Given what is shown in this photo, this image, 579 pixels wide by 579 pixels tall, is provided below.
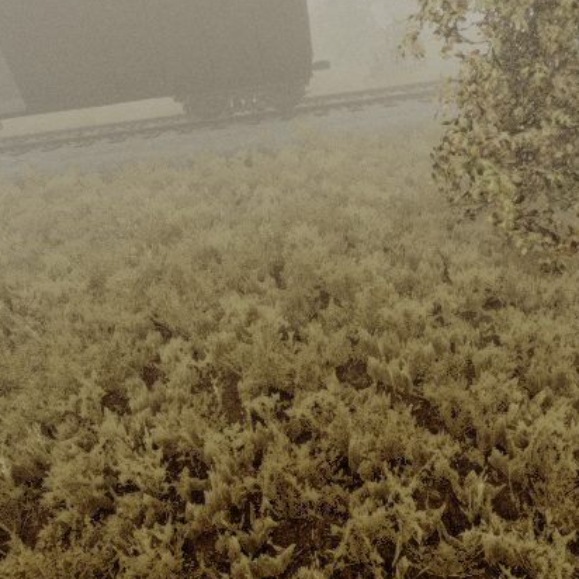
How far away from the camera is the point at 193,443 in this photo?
14.0 ft

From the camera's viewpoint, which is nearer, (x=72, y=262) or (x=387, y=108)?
(x=72, y=262)

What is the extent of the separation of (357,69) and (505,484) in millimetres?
21675

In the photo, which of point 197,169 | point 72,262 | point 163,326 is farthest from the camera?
point 197,169

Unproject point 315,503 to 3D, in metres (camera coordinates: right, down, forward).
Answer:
(0.22, 1.73, 3.58)

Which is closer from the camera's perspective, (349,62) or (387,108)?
(387,108)

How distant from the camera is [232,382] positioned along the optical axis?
5.32 meters

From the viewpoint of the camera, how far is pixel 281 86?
42.5ft

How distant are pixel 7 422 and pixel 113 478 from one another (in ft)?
4.12

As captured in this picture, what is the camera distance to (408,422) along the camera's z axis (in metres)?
4.01

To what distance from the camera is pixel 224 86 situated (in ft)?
41.5

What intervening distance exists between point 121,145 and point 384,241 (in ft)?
32.6

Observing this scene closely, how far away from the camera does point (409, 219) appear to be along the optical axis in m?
7.99

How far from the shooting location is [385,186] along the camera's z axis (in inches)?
348

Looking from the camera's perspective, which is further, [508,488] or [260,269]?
[260,269]

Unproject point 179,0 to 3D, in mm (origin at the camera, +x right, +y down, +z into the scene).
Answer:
(-2683, -7197, 11641)

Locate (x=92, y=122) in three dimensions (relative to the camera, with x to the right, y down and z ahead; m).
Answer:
(-7.36, -6.29, 17.86)

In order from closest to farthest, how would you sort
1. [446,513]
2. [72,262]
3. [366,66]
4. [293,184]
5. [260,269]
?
1. [446,513]
2. [260,269]
3. [72,262]
4. [293,184]
5. [366,66]

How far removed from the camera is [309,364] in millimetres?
4757

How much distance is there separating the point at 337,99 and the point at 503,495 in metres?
13.9

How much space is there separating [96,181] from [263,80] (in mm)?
5154

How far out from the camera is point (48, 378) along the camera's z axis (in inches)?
219

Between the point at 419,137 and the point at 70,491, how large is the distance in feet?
35.0
